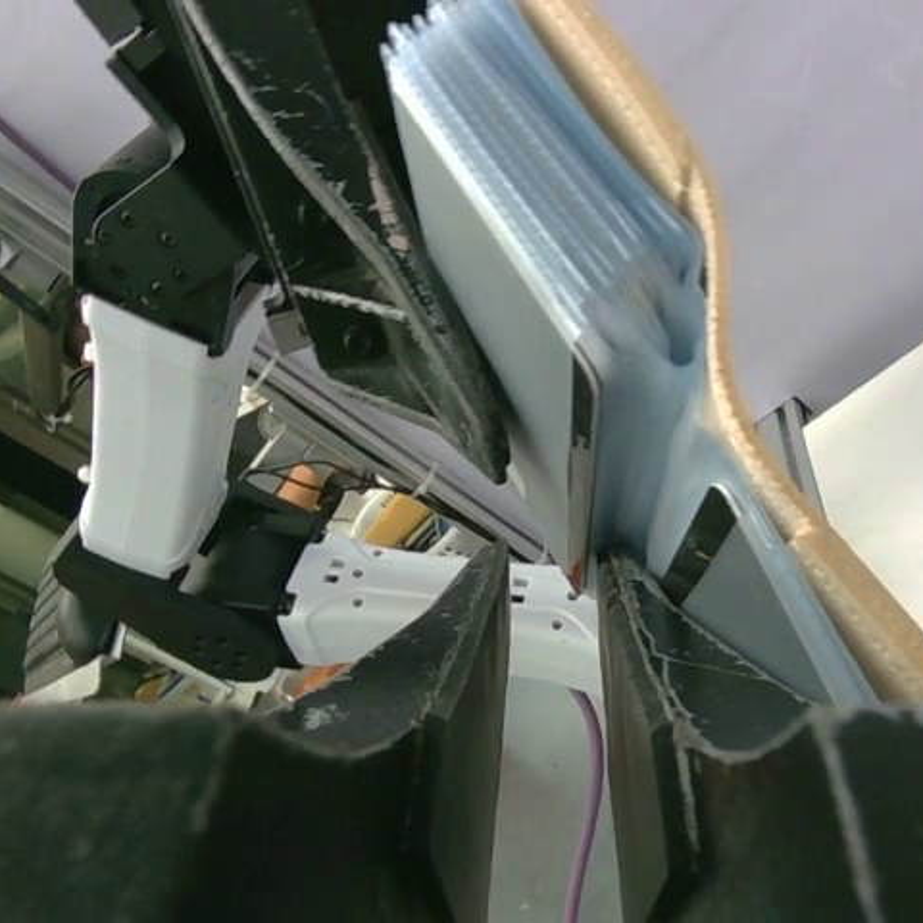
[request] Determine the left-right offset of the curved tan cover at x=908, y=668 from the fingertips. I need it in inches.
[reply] 1.5 to the right
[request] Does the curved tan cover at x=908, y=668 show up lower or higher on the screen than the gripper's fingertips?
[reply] lower
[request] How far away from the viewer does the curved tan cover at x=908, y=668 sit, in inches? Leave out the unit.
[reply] 3.3
